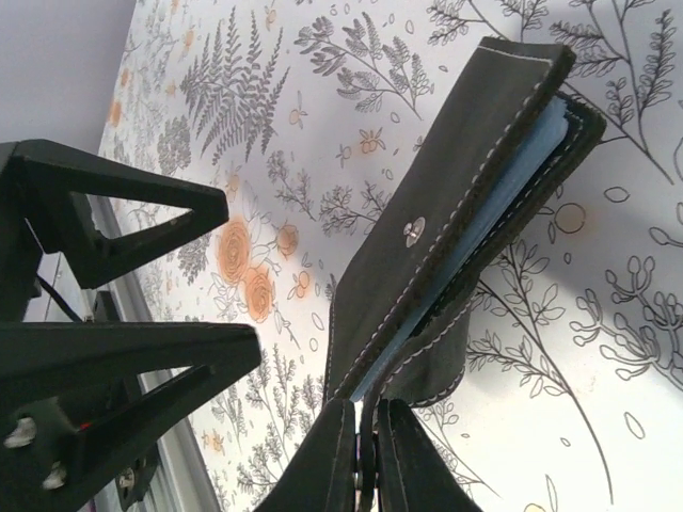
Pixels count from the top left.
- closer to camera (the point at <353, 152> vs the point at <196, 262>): point at <353, 152>
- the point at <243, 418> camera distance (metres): 0.261
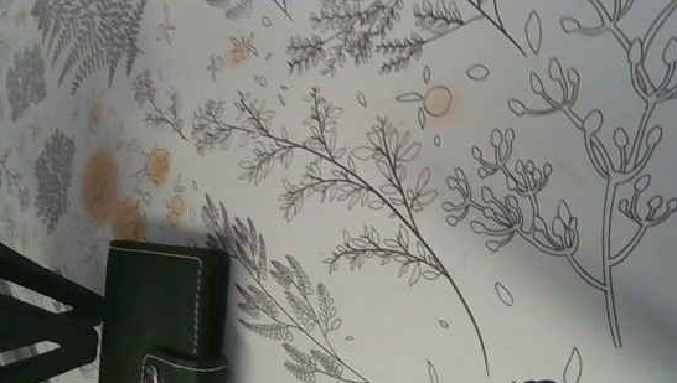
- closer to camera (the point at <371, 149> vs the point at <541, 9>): point at <541, 9>
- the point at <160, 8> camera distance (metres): 0.260
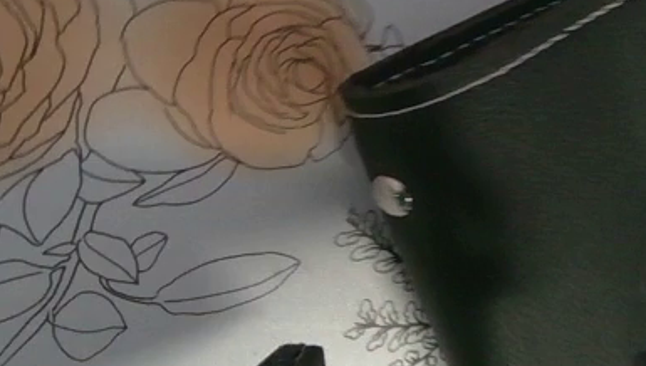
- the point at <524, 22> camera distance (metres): 0.099
